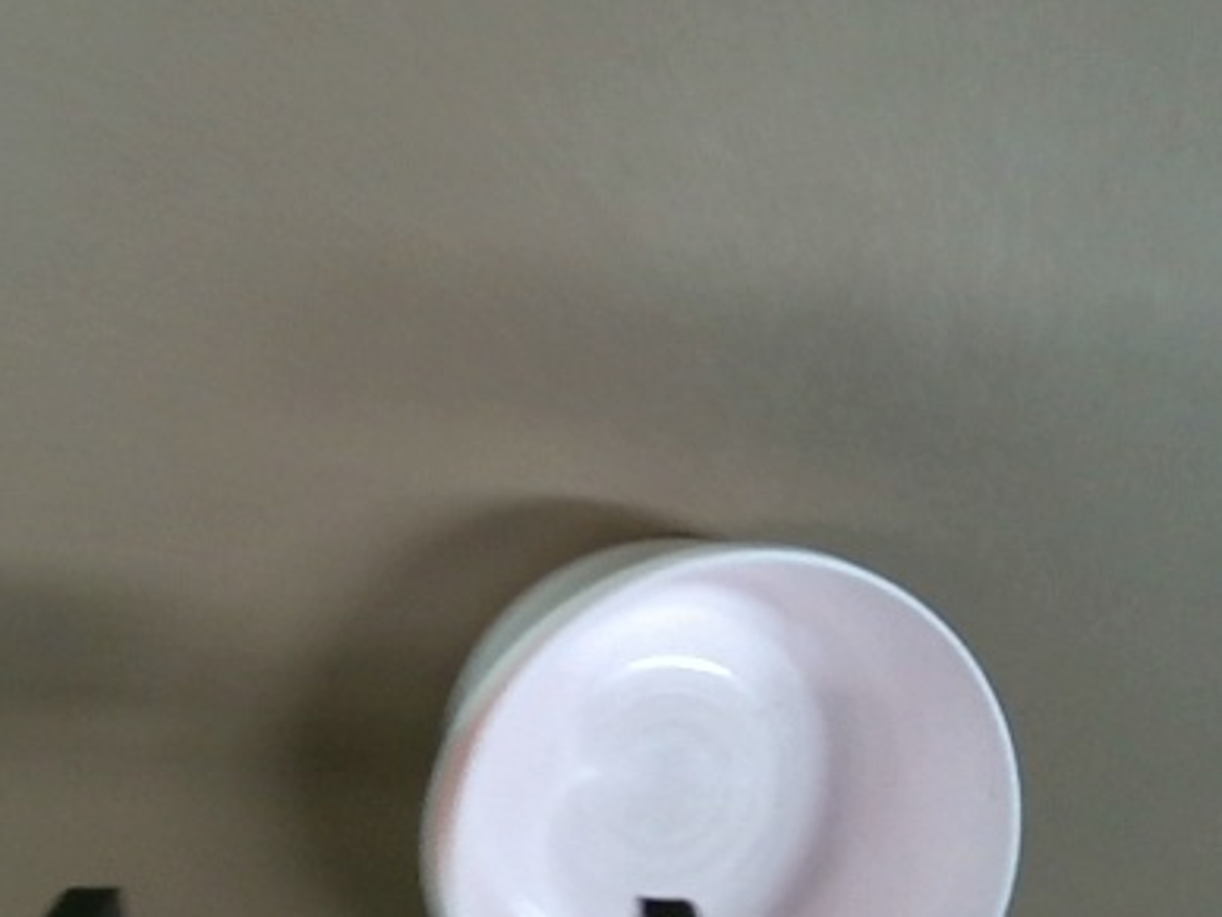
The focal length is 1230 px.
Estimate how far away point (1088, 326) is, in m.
0.272
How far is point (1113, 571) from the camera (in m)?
0.289
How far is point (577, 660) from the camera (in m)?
0.255
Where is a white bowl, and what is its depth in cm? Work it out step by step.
Position in the image: (748, 732)
Opposite edges: (426, 890), (1012, 755)
Size in the image = sqrt((1012 - 426)^2 + (890 - 755)^2) = 601 px
Physical size: about 12.3 cm
Distance = focal length * physical size / size in the image = 1230 * 12.3 / 601 = 25.2 cm
